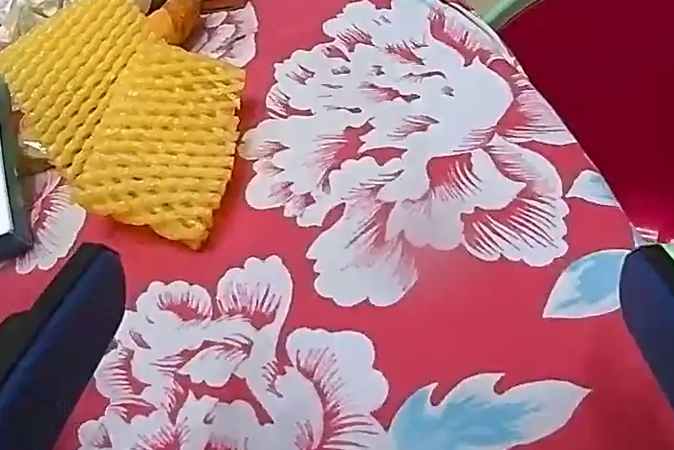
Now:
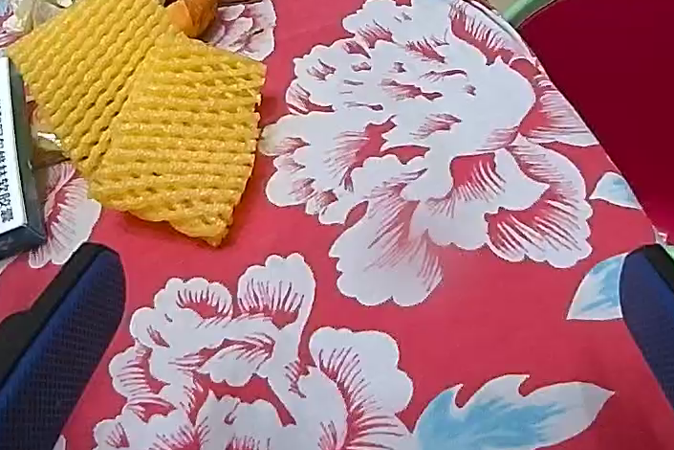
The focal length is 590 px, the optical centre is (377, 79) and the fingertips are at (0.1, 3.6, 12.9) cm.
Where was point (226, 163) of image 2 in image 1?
[206, 166]
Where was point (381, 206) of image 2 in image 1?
[358, 207]
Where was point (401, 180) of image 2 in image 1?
[378, 181]
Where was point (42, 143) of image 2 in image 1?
[28, 151]
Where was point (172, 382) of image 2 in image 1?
[153, 383]
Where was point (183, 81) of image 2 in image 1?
[163, 87]
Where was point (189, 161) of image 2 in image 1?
[169, 165]
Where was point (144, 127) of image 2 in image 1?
[125, 132]
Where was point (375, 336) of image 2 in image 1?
[351, 336]
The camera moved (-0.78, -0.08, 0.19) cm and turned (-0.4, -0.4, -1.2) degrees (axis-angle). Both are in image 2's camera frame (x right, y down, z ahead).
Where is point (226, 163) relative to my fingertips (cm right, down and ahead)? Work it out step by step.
In image 1: (206, 166)
Lens distortion: too large to triangulate
Depth ≈ 21.6 cm
Right of the camera ≈ -5.7 cm
Down from the camera ≈ 3.2 cm
From the fingertips = (right, down, depth) - fingertips = (-5.7, 3.2, 21.6) - (0.1, 3.6, 12.9) = (-5.8, -0.4, 8.7) cm
Is that point where the fingertips would close? no
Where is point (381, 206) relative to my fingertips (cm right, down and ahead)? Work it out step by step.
In image 1: (358, 207)
Lens distortion: small
With the camera's turn undone = (358, 207) rotated by (0.4, 0.4, 1.2) degrees = (360, 202)
Parallax in x = 360 - 381 = -21 px
Pixels from centre = 360 - 377 = -17 px
Depth = (focal length × move right - pixels from centre × move ahead) / parallax = (590 × (-0.78) - (-17) × 0.19) / (-21) = (-460.2 - (-3.23)) / (-21) = -456.97 / (-21) = 21.8 cm
Right of the camera = (x - centre x) × depth / focal length = (381 - 377) × 21.8 / 590 = 0.1 cm
Down from the camera = (y - centre y) × depth / focal length = (206 - 79) × 21.8 / 590 = 4.7 cm
From the fingertips = (right, down, depth) - fingertips = (0.1, 4.7, 21.8) - (0.1, 3.6, 12.9) = (0.0, 1.1, 8.9) cm
Is that point where the fingertips would close? no
